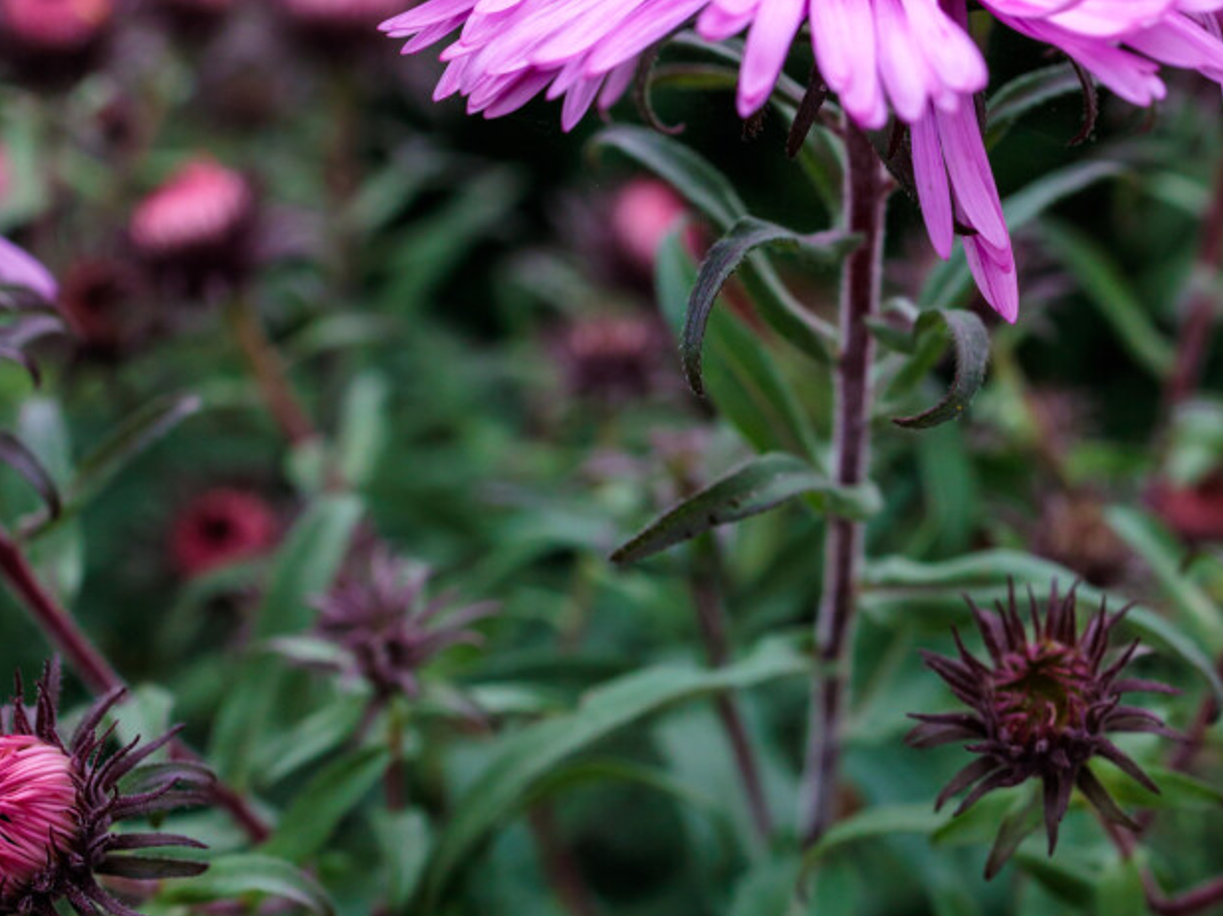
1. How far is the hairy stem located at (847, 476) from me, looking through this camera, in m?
~0.115 meters.
